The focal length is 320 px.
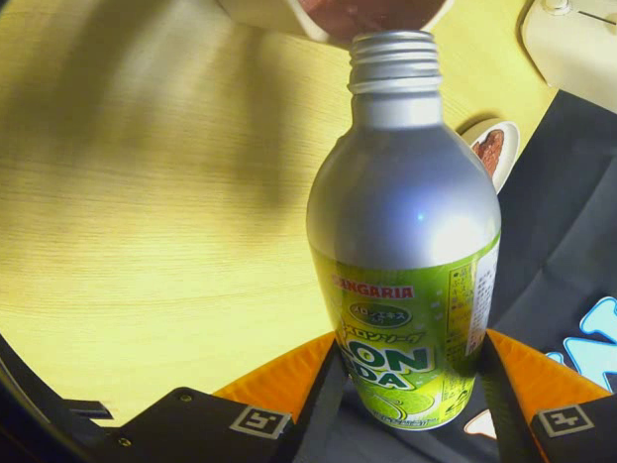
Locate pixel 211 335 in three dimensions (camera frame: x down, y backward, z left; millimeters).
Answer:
(151, -390, 134)

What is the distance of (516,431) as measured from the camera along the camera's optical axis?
0.205 ft

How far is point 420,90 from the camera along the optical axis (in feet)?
0.246

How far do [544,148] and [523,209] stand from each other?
16.1cm

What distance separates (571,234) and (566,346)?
0.948ft

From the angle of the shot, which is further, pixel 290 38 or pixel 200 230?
pixel 200 230

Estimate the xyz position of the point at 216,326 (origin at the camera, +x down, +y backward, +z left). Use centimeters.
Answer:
(13.4, -38.5, 12.3)

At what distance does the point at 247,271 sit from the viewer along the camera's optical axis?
1.154 feet

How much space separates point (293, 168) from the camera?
0.956 feet

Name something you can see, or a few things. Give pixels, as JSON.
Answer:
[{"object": "worktop", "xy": [97, 215]}]

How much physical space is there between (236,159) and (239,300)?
0.199 metres

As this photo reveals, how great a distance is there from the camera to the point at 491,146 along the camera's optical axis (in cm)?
40.9

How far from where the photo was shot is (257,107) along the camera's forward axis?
235mm

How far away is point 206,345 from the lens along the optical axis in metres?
0.398

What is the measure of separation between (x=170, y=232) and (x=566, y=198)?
67.2 cm

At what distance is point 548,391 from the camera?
0.072 meters

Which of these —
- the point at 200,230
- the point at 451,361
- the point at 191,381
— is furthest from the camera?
the point at 191,381

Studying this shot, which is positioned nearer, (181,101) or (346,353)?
(346,353)
